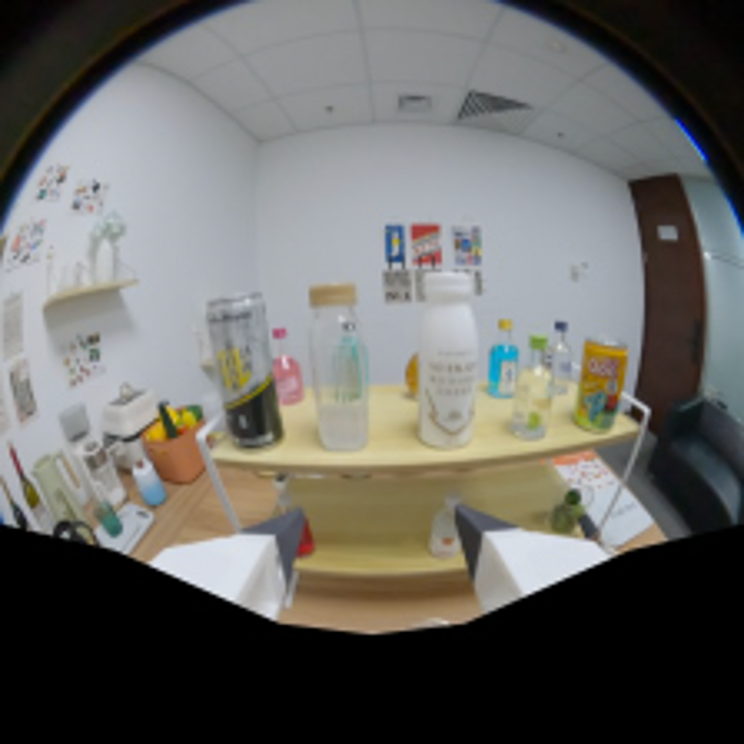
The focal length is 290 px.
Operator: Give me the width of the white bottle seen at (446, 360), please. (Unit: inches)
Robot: ~1.8 inches
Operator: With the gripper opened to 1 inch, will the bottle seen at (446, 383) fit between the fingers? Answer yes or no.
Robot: no
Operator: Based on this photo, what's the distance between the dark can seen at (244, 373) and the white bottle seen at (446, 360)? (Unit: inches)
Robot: ~6.6 inches
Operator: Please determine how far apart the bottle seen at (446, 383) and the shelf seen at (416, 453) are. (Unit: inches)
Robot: ~2.6 inches
